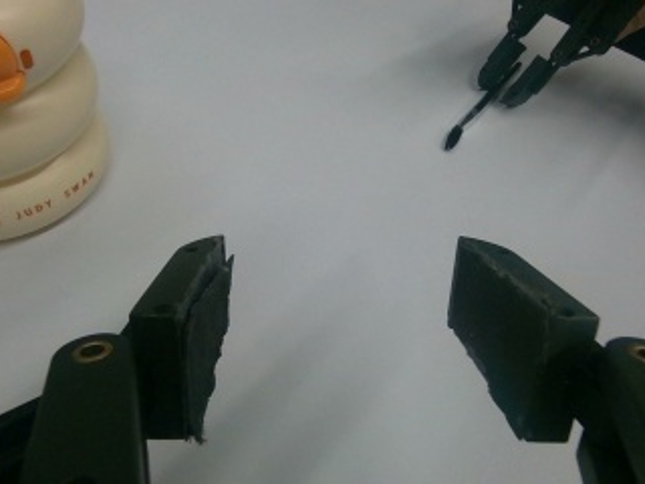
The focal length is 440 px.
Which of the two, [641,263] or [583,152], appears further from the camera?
[583,152]

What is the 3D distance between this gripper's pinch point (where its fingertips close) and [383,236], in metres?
0.130

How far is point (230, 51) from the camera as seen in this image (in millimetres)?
313

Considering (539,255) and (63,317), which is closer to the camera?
(63,317)

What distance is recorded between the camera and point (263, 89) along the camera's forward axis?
295mm

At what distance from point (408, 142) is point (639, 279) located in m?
0.162

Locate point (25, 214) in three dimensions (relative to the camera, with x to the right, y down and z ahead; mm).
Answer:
(-121, -11, 171)

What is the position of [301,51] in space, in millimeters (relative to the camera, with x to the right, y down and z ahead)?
(-17, -146, 334)

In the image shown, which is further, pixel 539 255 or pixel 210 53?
pixel 210 53

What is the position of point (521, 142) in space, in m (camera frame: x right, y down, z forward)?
(0.145, -0.073, 0.328)

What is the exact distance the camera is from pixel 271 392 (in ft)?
0.574

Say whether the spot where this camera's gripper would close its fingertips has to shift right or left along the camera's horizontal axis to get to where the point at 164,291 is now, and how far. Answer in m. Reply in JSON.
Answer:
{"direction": "left", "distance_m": 0.032}

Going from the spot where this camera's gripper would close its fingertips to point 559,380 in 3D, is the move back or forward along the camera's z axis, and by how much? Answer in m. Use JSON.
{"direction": "back", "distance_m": 0.041}

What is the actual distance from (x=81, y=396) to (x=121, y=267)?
0.146 meters

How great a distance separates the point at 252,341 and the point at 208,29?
0.828 ft

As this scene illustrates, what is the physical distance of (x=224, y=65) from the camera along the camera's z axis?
30.2 cm

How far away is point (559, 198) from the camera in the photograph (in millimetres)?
297

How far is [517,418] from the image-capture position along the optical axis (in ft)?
0.256

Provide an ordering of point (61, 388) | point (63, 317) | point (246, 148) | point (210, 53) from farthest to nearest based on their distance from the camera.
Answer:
point (210, 53)
point (246, 148)
point (63, 317)
point (61, 388)

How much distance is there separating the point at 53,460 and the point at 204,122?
239 mm

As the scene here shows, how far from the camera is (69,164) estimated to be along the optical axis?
178mm

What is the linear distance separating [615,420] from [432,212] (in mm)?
206

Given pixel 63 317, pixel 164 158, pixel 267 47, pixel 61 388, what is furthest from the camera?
pixel 267 47

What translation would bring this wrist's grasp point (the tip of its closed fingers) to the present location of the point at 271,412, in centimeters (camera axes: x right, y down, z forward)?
(-2.5, 5.9, 5.6)

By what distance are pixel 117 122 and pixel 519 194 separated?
0.252 meters

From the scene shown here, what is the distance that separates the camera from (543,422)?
2.97 inches

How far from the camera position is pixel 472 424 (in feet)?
0.614
